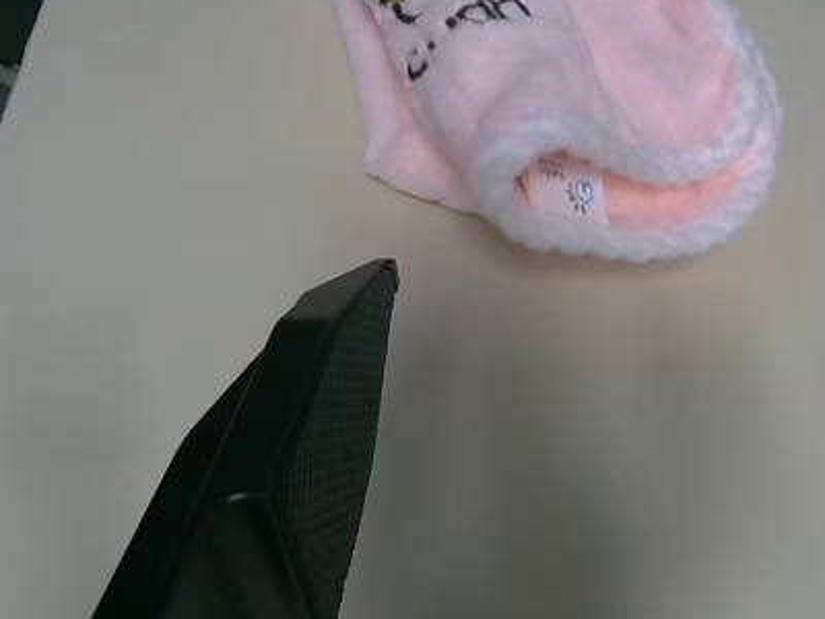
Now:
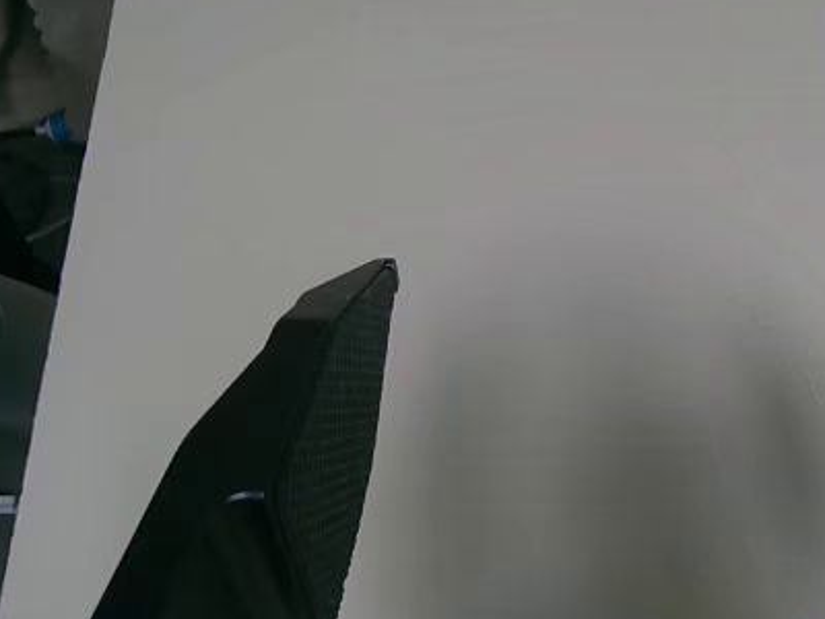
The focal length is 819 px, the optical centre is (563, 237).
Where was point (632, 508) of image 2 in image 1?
[536, 413]
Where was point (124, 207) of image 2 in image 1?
[106, 8]
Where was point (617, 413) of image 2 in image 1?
[542, 329]
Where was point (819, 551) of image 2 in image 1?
[685, 486]
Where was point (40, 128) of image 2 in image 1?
out of view
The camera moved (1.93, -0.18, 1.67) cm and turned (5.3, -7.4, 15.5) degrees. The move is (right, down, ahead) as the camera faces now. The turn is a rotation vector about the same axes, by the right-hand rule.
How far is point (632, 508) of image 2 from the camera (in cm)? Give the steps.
In image 1: (536, 413)
Lens distortion: small
With the camera's turn undone = (536, 413) rotated by (-5.3, 7.4, -15.5) degrees = (702, 481)
Disparity in x = 702 - 632 = 70 px
Pixels from centre = 702 - 563 = 139 px
Depth = (focal length · move right - pixels from centre · move ahead) / disparity = (819 · 1.93 - 139 · 1.67) / 70 = (1580.67 - 232.13) / 70 = 1348.54 / 70 = 19.3 cm
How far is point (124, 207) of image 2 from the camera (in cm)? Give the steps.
In image 1: (106, 8)
Lens distortion: small
With the camera's turn undone = (106, 8) rotated by (-5.3, 7.4, -15.5) degrees = (210, 205)
Disparity in x = 210 - 124 = 86 px
Pixels from centre = 210 - 563 = -353 px
Depth = (focal length · move right - pixels from centre · move ahead) / disparity = (819 · 1.93 - (-353) · 1.67) / 86 = (1580.67 - (-589.51)) / 86 = 2170.18 / 86 = 25.2 cm
